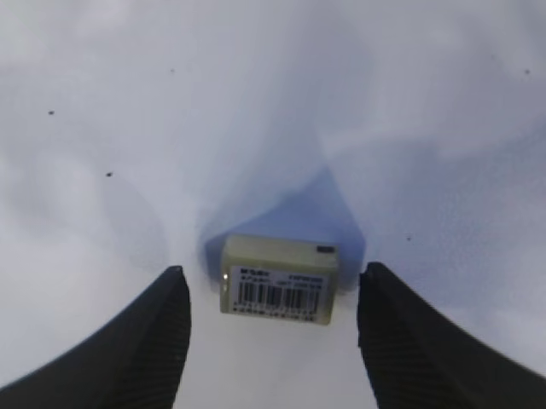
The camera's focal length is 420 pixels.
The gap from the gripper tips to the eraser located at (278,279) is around 0.5 centimetres.
